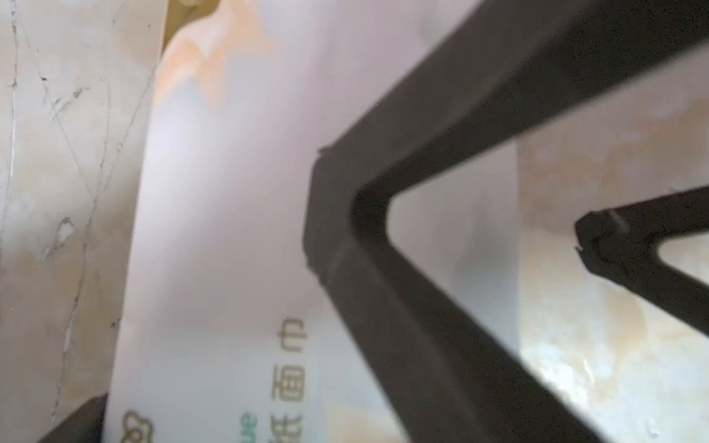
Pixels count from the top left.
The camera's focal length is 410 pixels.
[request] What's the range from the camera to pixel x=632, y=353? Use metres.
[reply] It's roughly 0.150 metres from the lens.
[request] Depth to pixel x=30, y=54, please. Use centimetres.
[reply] Its depth is about 13.7 centimetres.
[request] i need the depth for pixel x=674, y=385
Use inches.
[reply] It's 5.9 inches away.
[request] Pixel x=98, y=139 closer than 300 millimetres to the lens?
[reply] yes
